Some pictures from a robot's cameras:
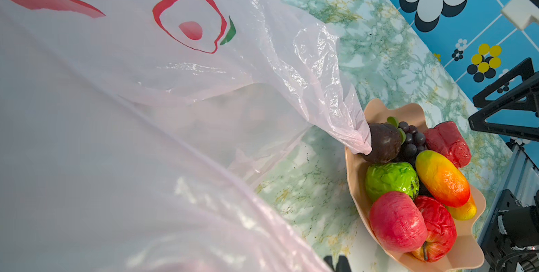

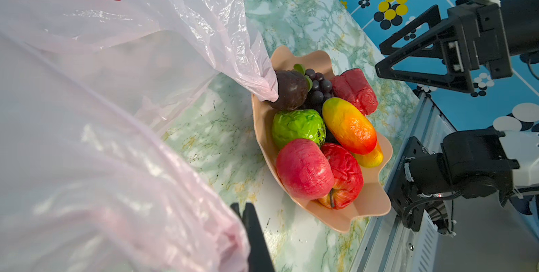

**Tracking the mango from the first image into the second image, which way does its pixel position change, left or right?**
left

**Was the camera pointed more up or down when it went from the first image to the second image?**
down

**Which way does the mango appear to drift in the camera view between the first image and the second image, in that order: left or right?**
left

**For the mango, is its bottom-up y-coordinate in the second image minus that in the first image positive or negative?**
positive

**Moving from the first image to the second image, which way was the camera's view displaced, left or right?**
right

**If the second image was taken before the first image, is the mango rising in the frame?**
no

